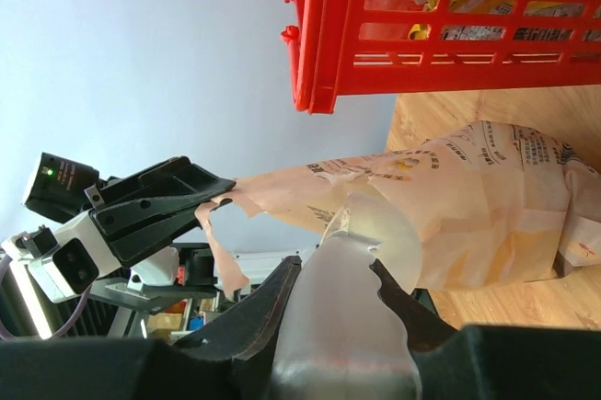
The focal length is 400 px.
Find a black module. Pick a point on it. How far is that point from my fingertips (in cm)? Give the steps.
Where the fingertips would meet: pixel (314, 262), depth ≈ 14.9 cm
Black module: pixel (62, 179), depth ≈ 38.1 cm
Forward = object depth − fingertip depth = 38.1 − 14.9 = 23.2 cm
Right of the fingertips ≈ -25.5 cm
Down from the fingertips ≈ -5.2 cm
Total distance = √(forward² + right² + down²) = √(23.2² + (-25.5)² + (-5.2)²) = 34.9 cm
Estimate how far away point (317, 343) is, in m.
0.07
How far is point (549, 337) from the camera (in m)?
0.04
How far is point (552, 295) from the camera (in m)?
0.35
